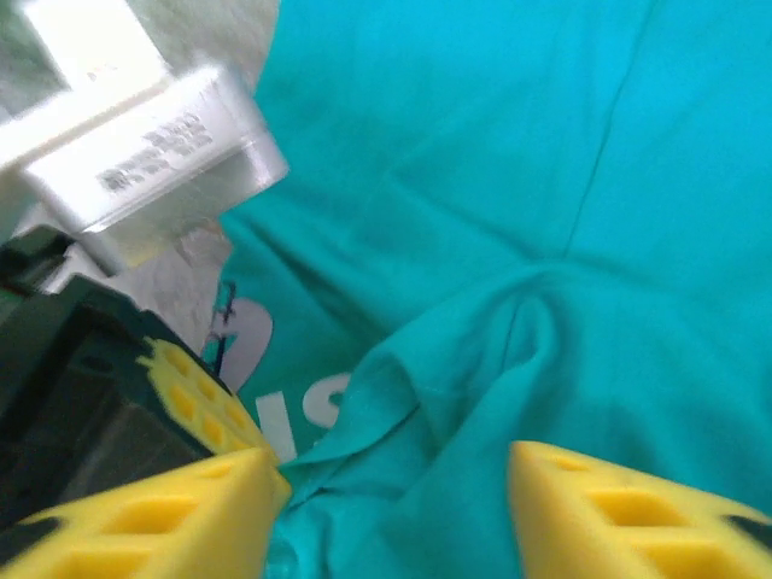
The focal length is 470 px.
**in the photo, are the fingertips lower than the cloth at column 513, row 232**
Yes.

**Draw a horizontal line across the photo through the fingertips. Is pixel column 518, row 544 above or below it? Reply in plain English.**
In the photo, pixel column 518, row 544 is below the fingertips.

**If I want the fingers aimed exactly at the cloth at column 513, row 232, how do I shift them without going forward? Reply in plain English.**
Jog 2.0 inches to the right and 0.4 inches up.

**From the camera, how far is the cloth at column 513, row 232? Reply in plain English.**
It's 7.8 inches away.

